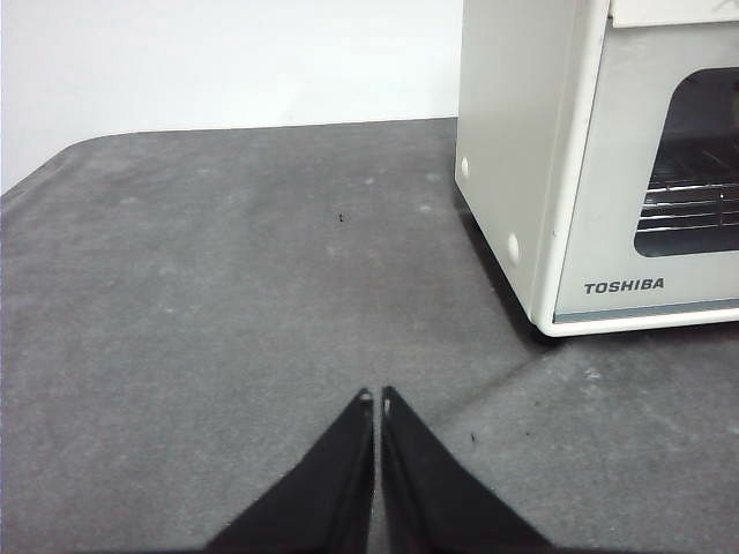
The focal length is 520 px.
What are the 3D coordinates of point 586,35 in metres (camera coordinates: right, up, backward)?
(0.078, 0.091, -0.198)

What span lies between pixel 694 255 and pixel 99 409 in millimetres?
317

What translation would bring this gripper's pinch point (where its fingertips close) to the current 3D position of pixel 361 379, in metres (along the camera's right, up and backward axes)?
(-0.009, -0.030, -0.163)

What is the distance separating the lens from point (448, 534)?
2.63 inches

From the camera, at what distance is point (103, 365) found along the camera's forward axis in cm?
31.3

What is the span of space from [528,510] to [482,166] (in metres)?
0.221

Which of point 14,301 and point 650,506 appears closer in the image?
point 650,506

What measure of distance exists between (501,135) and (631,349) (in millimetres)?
147

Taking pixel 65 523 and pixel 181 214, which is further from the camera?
pixel 181 214

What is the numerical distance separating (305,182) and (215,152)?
153 mm

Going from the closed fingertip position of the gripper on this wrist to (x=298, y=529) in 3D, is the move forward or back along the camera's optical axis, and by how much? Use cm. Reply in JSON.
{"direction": "back", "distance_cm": 6.4}

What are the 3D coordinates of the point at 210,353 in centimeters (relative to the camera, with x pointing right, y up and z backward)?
(-10.1, -4.6, -31.8)

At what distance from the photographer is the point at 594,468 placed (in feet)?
0.794

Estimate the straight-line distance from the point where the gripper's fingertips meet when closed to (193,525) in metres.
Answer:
0.145

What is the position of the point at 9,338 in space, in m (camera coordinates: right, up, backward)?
(-0.236, -0.039, -0.337)

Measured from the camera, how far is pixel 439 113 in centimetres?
70.1

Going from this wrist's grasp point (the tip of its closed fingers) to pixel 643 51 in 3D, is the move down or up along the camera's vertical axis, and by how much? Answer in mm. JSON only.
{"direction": "up", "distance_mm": 114}

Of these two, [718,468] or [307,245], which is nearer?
[718,468]

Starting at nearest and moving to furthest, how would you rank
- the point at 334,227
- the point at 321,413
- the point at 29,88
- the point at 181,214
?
the point at 321,413, the point at 334,227, the point at 181,214, the point at 29,88

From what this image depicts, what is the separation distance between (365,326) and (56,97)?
56.6 centimetres

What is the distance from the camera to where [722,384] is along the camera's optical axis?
28.2cm

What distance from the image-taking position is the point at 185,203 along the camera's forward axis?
1.647 feet

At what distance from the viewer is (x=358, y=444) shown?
3.56 inches

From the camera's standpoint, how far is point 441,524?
0.069m

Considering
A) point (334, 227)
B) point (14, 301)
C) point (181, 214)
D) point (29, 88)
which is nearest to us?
point (14, 301)

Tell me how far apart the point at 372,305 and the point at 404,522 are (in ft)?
0.904

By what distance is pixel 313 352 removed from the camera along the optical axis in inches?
12.44
